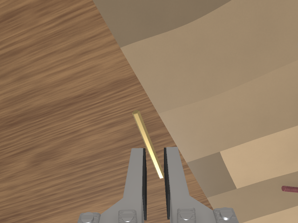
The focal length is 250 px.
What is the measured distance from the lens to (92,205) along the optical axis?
239 millimetres

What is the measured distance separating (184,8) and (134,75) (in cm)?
5.1

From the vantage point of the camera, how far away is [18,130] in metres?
0.19

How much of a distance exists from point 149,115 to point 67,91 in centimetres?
5.9

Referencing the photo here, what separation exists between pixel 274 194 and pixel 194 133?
0.11 meters

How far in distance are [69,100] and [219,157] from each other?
4.95 inches

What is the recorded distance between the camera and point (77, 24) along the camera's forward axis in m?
0.15

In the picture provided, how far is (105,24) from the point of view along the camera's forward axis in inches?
5.75

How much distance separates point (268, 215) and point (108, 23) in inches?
9.32

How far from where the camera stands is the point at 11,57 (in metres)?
0.16

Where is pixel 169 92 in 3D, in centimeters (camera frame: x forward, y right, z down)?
(17.1, 1.4, -1.3)

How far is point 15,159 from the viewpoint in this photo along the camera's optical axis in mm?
204

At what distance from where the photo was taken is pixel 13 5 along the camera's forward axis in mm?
140

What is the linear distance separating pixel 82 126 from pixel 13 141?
57 millimetres

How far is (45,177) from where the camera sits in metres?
0.22

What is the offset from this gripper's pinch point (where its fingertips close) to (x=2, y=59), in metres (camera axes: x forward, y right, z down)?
(0.022, -0.094, -0.059)

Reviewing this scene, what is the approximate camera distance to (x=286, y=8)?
0.14 meters

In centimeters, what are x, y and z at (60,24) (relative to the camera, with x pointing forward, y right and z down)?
(14.6, -5.1, -5.0)

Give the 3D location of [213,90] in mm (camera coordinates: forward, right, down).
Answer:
(170, 44, -14)
